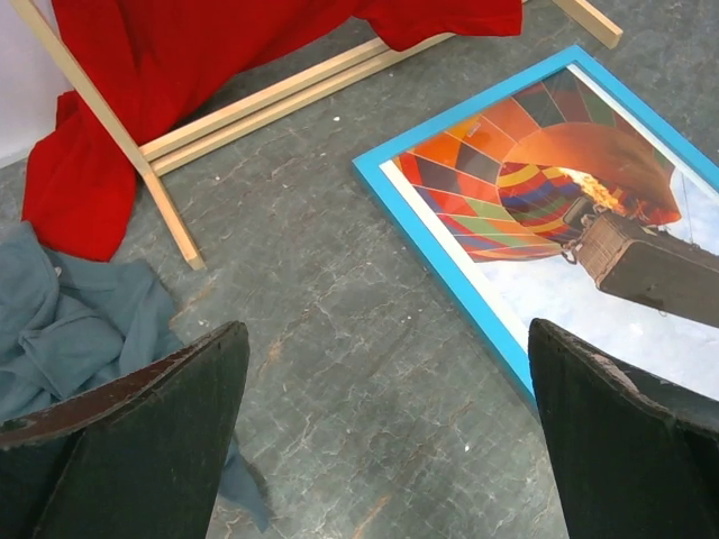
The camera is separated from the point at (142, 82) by 535 millimeters.
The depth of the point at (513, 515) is 400 millimeters.
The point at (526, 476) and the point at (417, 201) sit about 288 millimeters from each other.
